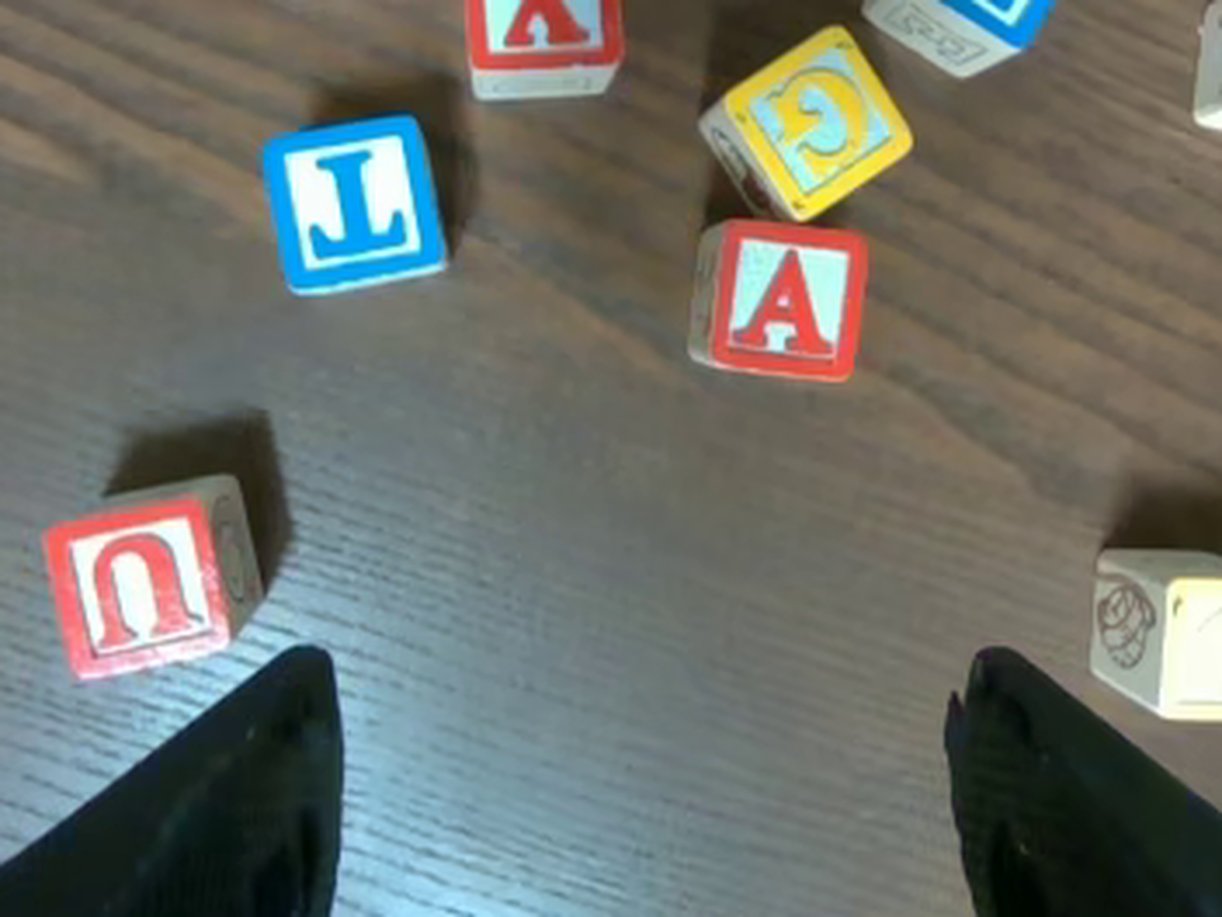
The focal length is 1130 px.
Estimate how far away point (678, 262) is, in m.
0.26
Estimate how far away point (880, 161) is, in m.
0.23
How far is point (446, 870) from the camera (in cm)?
24.9
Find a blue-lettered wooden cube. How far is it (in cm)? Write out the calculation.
Position in the image: (341, 171)
Opposite edges: (276, 221), (433, 189)
Size in the image = √((433 − 276)² + (221 − 189)²) = 160 px
Physical size ≈ 3.0 cm
Distance = focal length × physical size ÷ size in the image = 1130 × 3.0 ÷ 160 = 21.2 cm
